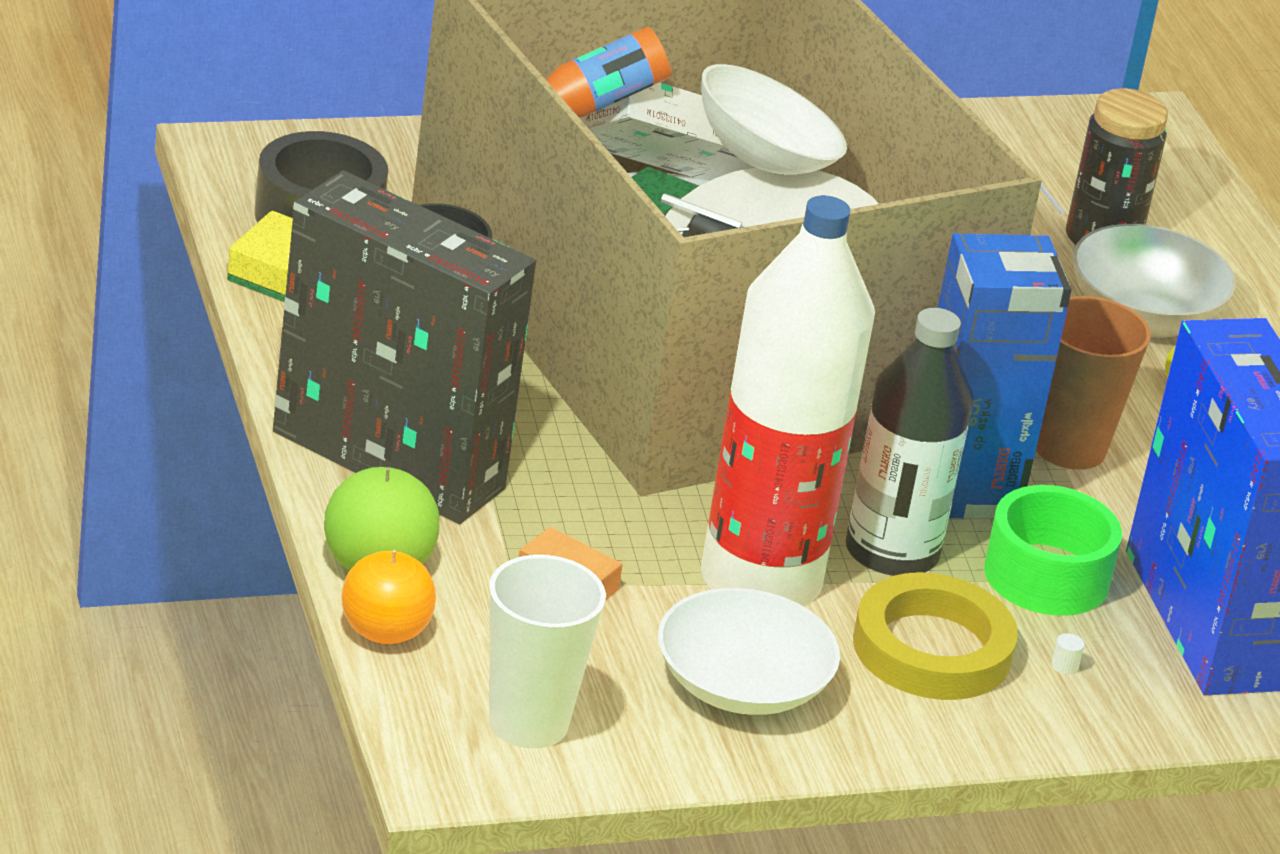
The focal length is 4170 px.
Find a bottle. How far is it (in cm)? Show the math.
Position in the image: (791, 414)
Endpoints: (732, 385), (856, 408)
Size in pixels = √((856 − 732)² + (408 − 385)²) = 126 px
Real size ≈ 8.6 cm
Distance = focal length × real size / size in pixels = 4170 × 8.6 / 126 = 284.6 cm
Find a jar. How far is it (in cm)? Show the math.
Position in the image: (1118, 162)
Endpoints: (1106, 226), (1136, 90)
Size in pixels = √((1136 − 1106)² + (226 − 90)²) = 139 px
Real size ≈ 11.2 cm
Distance = focal length × real size / size in pixels = 4170 × 11.2 / 139 = 336.0 cm
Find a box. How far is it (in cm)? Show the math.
Position in the image: (1217, 505)
Endpoints: (1203, 320), (1203, 693)
Size in pixels = 693 − 320 = 373 px
Real size ≈ 26.2 cm
Distance = focal length × real size / size in pixels = 4170 × 26.2 / 373 = 292.9 cm
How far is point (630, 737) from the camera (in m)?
2.81
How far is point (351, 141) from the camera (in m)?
3.29
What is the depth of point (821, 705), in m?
2.86
